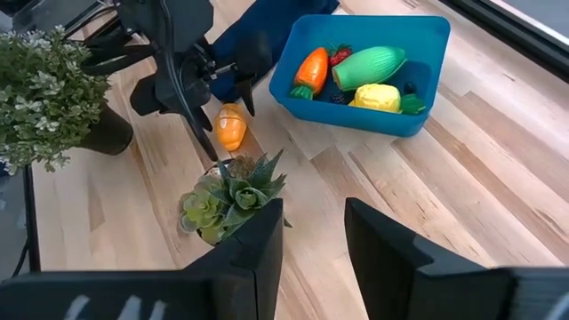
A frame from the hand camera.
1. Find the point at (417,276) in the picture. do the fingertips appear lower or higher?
In the picture, the fingertips appear higher than the point at (417,276).
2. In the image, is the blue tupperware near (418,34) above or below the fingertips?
In the image, the blue tupperware near (418,34) is above the fingertips.
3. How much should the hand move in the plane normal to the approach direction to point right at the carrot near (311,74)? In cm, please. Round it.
Shift 2 centimeters right and 3 centimeters up.
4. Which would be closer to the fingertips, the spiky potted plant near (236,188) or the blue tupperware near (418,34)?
The spiky potted plant sits closer.
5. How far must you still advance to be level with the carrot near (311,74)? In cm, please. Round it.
Approx. 30 centimeters.
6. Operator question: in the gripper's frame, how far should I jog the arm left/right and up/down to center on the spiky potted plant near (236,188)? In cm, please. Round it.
Move 7 centimeters left and 7 centimeters down.
